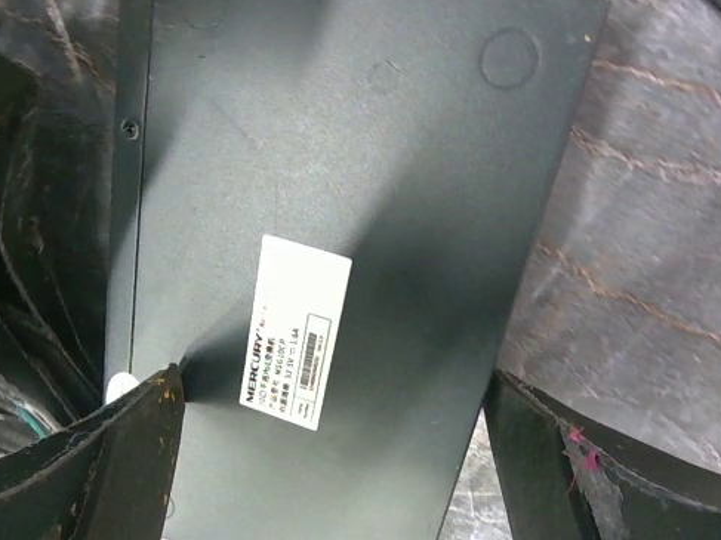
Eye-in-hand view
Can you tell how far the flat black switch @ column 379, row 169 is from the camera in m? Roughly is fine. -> 0.12
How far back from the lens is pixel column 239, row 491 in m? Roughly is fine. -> 0.15
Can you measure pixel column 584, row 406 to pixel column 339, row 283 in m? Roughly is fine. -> 0.07
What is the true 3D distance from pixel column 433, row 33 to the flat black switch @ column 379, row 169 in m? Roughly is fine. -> 0.03
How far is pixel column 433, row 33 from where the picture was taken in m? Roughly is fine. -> 0.11
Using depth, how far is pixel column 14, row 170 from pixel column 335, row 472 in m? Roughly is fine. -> 0.11
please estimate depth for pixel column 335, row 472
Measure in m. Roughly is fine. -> 0.14
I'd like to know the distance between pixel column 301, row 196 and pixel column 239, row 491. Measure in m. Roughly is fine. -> 0.08
